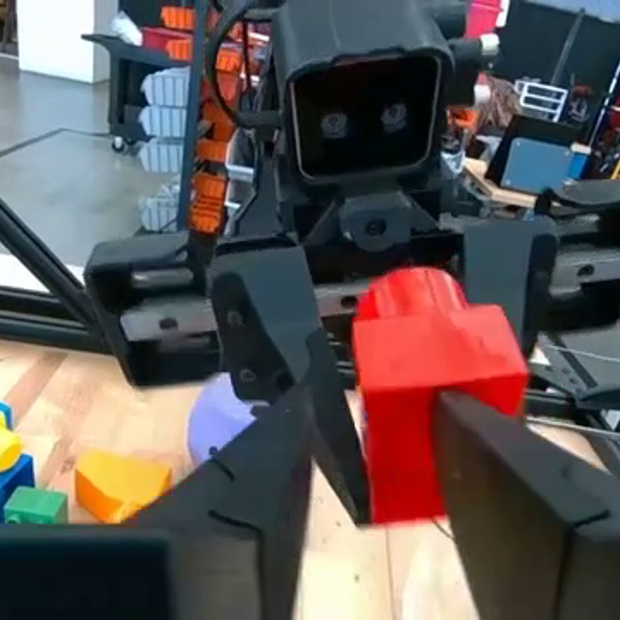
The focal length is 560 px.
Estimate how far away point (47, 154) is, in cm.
356.4
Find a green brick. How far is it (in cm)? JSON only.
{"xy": [35, 507], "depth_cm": 34.2}
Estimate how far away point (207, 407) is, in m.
0.400
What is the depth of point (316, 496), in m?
0.438
